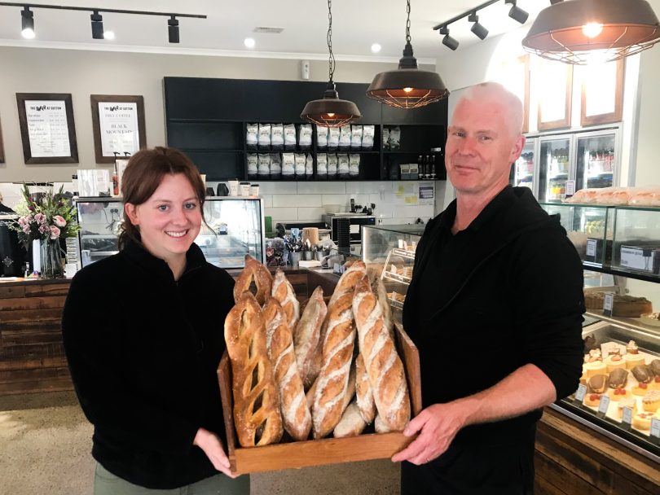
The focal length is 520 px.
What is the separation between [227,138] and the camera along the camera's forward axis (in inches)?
260

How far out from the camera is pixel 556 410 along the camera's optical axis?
6.70ft

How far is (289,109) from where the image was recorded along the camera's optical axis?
6.40 meters

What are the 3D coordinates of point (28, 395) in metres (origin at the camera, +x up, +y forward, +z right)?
(-1.14, 3.97, -2.31)

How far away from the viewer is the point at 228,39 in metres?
5.79

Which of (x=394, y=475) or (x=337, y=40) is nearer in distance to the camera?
(x=394, y=475)

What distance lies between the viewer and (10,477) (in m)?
2.83

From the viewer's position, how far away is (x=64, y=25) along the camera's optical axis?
16.9ft

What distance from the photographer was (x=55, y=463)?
2.96 m

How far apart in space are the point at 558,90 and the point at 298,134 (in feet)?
9.88

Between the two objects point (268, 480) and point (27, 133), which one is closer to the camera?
point (268, 480)

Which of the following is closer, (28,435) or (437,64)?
(28,435)

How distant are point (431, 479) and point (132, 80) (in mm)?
5991

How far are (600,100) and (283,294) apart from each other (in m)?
4.45

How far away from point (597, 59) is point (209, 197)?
301 cm

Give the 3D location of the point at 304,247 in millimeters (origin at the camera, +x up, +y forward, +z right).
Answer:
(-4, 4645, -230)

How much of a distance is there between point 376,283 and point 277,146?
549cm

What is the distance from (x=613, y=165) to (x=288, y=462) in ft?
14.6

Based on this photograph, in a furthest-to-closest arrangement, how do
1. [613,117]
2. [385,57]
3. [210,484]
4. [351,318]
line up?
[385,57], [613,117], [210,484], [351,318]

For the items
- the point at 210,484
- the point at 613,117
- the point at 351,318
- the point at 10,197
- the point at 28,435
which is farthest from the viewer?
the point at 10,197

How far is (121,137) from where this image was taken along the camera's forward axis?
6105mm

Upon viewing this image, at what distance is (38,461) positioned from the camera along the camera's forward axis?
3.00 m

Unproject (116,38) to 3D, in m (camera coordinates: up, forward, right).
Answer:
(2.30, 5.70, -2.35)
